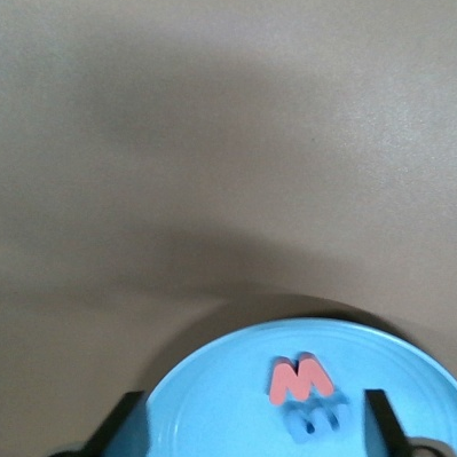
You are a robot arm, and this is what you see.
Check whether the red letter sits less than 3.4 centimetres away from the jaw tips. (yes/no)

No

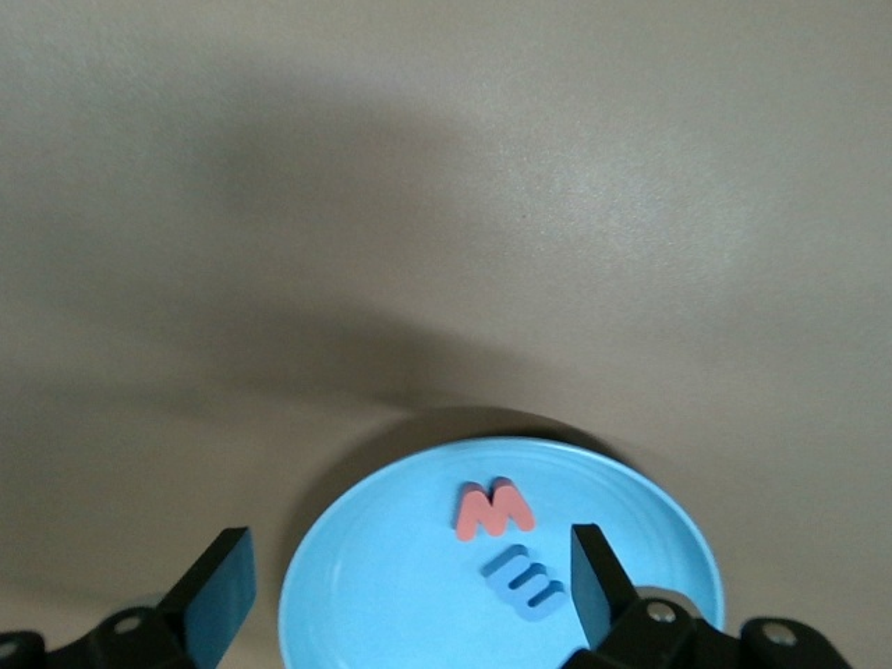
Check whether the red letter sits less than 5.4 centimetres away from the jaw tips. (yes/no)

No

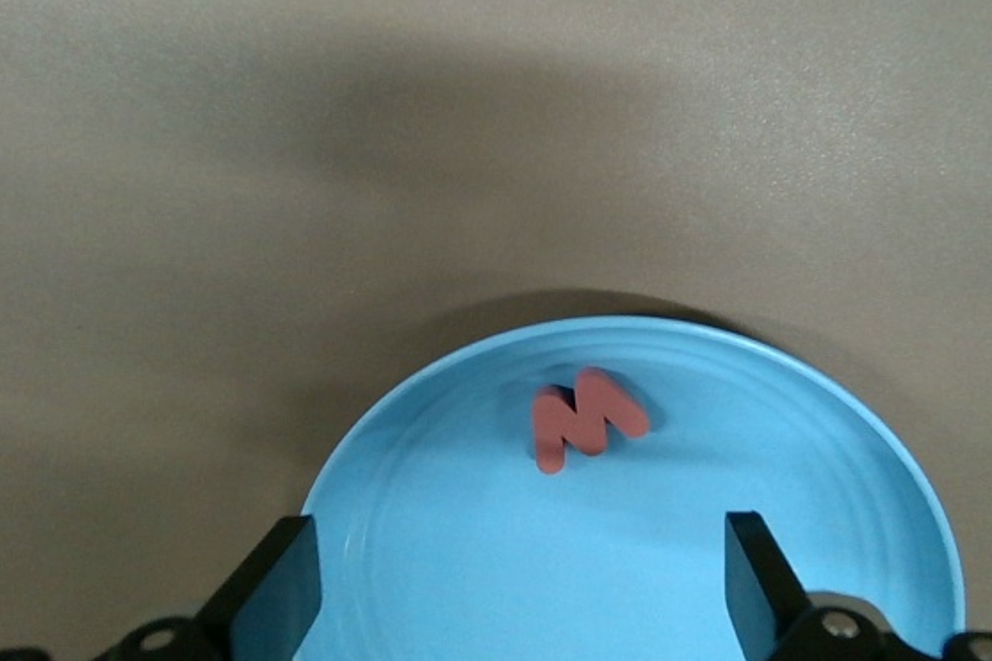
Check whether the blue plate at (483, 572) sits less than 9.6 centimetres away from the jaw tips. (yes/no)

Yes

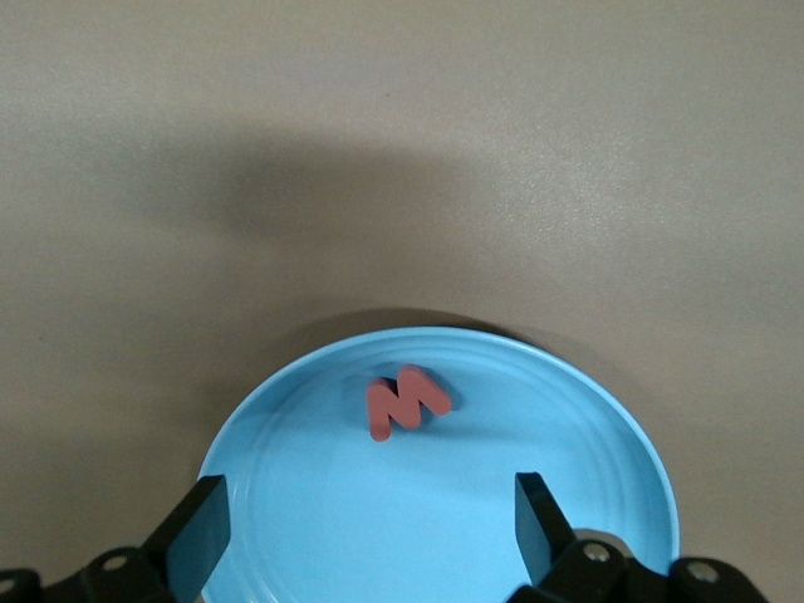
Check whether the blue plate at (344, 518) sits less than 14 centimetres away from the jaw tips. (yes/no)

Yes

